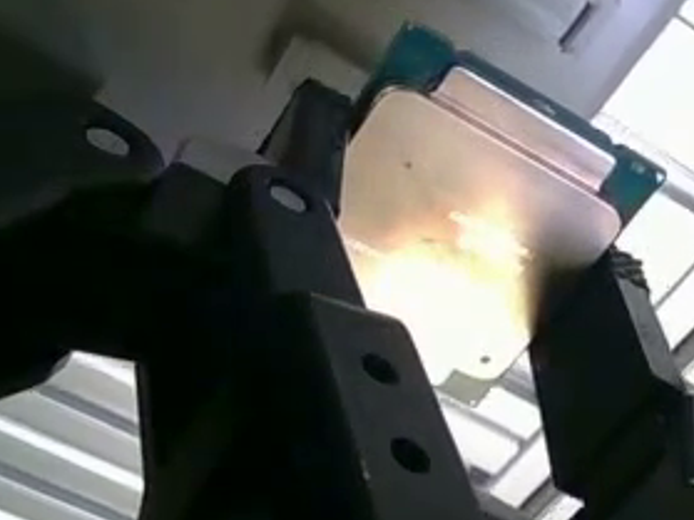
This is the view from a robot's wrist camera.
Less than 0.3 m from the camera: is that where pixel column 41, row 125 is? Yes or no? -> yes
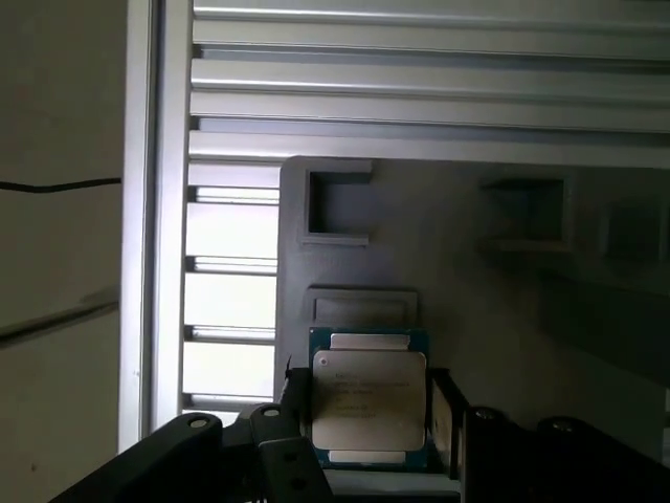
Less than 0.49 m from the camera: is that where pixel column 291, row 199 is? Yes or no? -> yes
